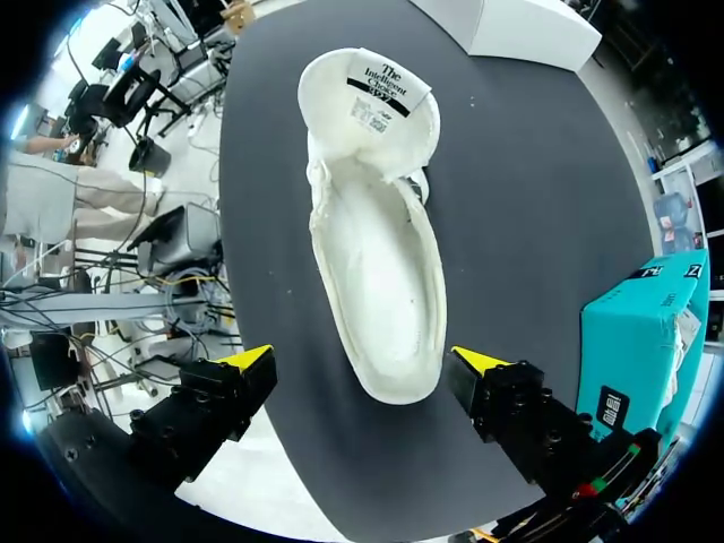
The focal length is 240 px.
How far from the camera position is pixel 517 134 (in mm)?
226

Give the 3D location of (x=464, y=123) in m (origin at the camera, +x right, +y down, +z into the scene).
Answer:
(0.122, -0.173, 0.234)

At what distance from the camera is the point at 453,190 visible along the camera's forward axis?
232 mm

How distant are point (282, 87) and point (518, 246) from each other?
0.38 meters

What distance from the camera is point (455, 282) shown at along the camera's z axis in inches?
8.90

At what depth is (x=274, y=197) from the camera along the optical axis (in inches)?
9.92

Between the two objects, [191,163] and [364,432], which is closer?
[364,432]

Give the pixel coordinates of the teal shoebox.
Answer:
(632, 338)

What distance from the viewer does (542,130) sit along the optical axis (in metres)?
0.22

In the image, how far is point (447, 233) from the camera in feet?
0.75

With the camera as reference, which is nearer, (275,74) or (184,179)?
(275,74)

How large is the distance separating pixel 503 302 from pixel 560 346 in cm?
11.1

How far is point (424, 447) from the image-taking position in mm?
217

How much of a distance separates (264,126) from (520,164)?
1.091 feet

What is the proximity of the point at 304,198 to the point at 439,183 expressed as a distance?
5.71 inches

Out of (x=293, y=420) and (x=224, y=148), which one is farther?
(x=224, y=148)

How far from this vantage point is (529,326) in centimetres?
21.3

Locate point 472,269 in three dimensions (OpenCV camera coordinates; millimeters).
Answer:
(110, 3, 225)

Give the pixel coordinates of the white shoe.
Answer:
[378, 260]
